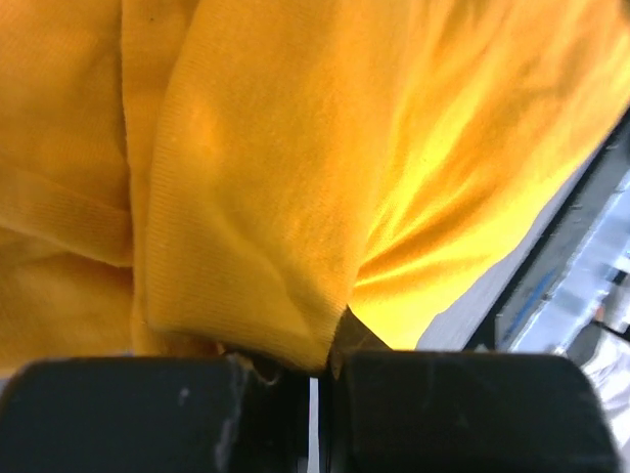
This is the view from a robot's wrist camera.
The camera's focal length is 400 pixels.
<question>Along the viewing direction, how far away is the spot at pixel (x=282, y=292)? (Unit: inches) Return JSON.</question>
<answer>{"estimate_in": 3}</answer>
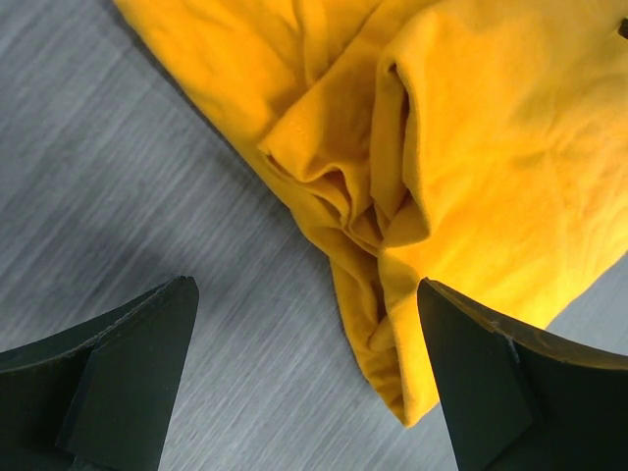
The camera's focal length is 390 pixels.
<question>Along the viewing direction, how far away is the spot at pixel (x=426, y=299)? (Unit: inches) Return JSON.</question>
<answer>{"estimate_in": 5}</answer>
